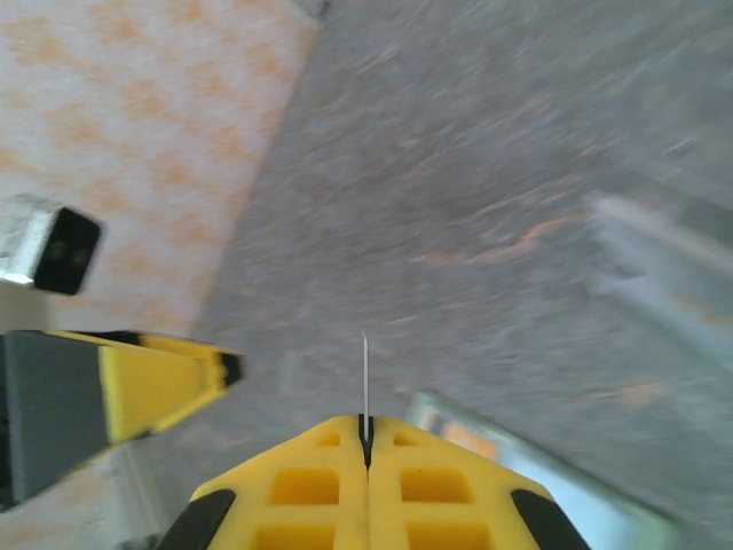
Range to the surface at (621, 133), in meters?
About 0.269 meters
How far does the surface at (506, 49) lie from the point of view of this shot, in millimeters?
About 358 millimeters
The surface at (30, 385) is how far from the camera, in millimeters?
About 155 millimeters
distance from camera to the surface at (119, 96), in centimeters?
About 57.9 centimeters
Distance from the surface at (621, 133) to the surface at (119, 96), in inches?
About 23.2 inches
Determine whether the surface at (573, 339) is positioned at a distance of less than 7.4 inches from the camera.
Nope
